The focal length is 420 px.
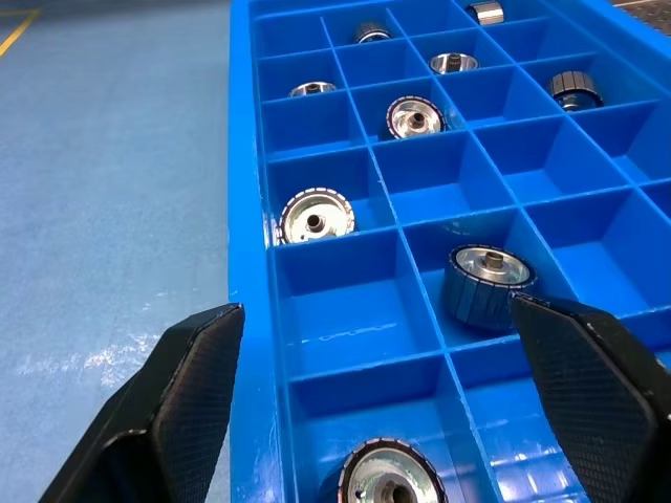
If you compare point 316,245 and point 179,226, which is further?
point 179,226

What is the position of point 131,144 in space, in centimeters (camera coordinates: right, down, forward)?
(-14.1, -7.7, 28.5)

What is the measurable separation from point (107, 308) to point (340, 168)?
0.14m

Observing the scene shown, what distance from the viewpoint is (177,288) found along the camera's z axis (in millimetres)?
209

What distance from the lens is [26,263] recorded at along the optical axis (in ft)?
0.74

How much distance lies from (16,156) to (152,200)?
0.399 ft

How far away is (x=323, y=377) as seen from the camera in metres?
0.14

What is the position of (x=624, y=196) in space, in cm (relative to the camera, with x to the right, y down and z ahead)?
(12.9, -2.6, 18.3)

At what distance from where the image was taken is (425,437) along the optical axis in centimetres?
15.1

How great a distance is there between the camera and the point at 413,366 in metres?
0.14

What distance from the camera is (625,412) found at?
64mm

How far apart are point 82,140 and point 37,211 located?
0.226 feet

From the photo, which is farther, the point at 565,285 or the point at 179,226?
the point at 179,226

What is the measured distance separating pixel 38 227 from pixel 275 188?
0.15 metres

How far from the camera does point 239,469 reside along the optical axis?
0.10 meters

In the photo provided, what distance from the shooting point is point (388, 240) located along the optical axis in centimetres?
18.0

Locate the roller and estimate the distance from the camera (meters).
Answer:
[380, 478], 0.122 meters

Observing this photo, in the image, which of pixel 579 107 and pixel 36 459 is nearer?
pixel 36 459
